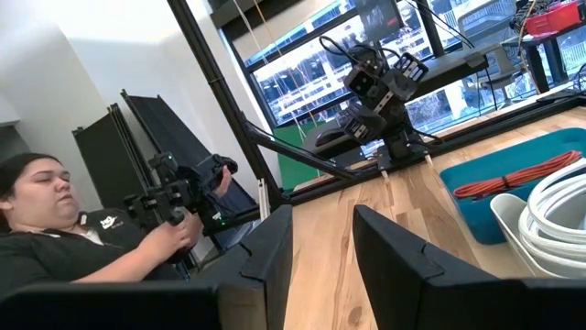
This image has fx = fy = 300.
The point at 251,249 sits 0.2 ft from the camera.
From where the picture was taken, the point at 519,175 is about 1.3 ft away.
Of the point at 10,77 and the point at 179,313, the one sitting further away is the point at 10,77.
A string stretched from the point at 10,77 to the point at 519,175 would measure 11.7 ft.
